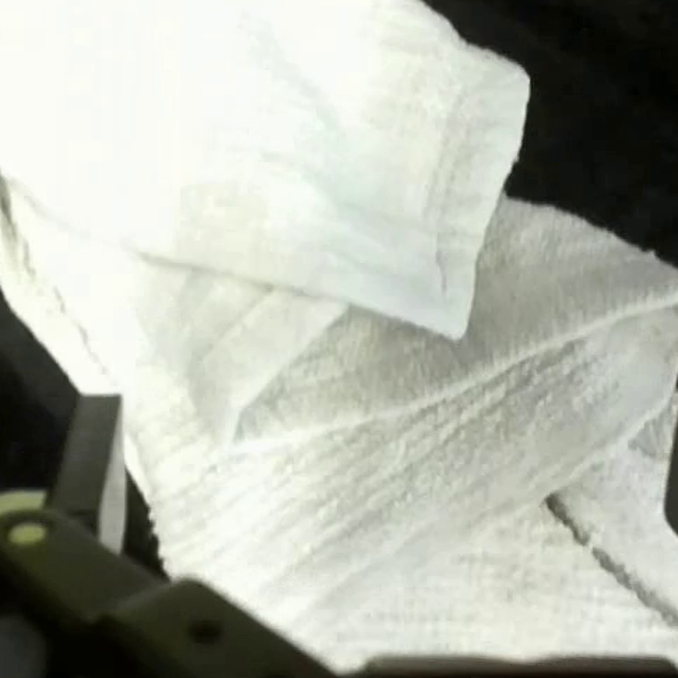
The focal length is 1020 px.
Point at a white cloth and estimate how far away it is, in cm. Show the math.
Location: (218, 122)
Opposite edges: (146, 491), (519, 142)
Size in pixels = sqrt((519 - 146)^2 + (491 - 142)^2) = 511 px
Real size: about 12.2 cm
Depth = focal length * real size / size in pixels = 1020 * 12.2 / 511 = 24.4 cm
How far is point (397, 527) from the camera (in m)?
0.25
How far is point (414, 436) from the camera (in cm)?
24.3
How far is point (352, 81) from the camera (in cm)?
23.4
